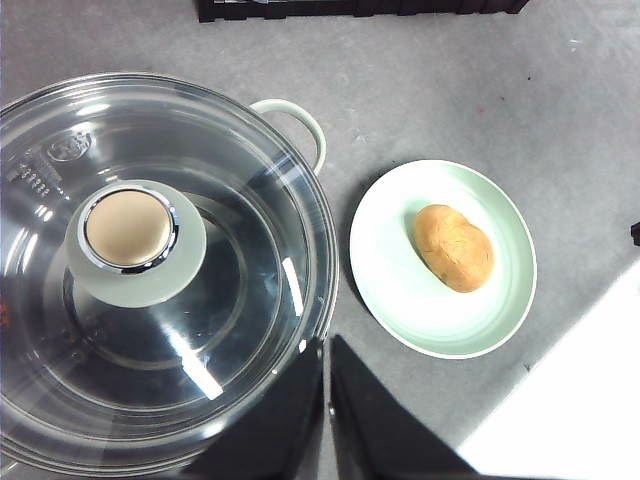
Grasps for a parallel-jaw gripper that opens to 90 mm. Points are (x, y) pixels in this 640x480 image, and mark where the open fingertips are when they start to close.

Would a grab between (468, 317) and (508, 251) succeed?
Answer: No

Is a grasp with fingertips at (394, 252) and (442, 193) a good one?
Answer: No

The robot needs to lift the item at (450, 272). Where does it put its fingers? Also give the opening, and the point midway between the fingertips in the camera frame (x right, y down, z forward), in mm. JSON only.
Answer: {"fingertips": [[413, 270], [452, 205]], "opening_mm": 87, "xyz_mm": [103, -2, 465]}

